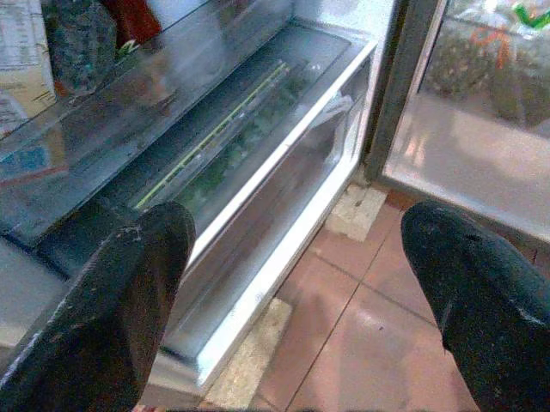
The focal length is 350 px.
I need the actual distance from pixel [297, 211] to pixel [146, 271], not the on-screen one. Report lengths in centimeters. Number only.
58.3
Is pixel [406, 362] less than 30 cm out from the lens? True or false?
false
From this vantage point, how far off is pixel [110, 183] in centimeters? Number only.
36.7
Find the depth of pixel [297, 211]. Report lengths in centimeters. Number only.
65.0
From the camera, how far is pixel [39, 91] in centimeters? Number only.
26.5
